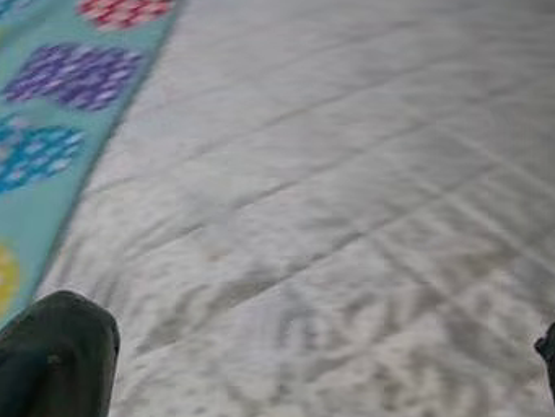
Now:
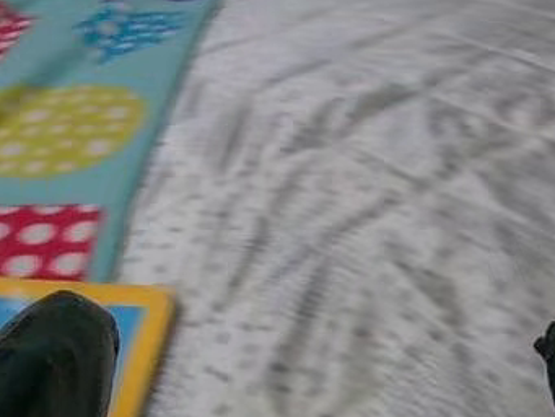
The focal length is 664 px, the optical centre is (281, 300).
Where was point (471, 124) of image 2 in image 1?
[317, 331]
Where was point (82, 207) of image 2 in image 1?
out of view
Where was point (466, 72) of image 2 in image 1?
[330, 258]
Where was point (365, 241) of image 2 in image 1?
out of view
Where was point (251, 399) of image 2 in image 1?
out of view
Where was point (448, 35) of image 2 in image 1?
[328, 198]
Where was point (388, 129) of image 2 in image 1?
[240, 332]
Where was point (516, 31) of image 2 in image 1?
[391, 204]
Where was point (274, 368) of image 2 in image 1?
out of view
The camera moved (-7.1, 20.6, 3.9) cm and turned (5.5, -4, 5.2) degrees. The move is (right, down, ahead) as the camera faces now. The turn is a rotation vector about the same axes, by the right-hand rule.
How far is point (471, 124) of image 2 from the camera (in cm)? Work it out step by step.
Same point in image 1: (317, 331)
Lens distortion: small
Corrected for the turn = (317, 331) rotated by (-5.5, 4, -5.2) degrees = (370, 390)
Shift in y = 390 - 124 = 266 px
Pixels from centre = 390 - 300 = 90 px
Depth = (focal length · move down - pixels from centre · move ahead) / shift = (664 · 20.6 - 90 · 3.9) / 266 = (13678.4 - 351) / 266 = 13327.4 / 266 = 50.1 cm
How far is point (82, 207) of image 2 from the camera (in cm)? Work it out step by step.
Same point in image 1: out of view, so can't triangulate
Depth by eye ≈ 43.1 cm
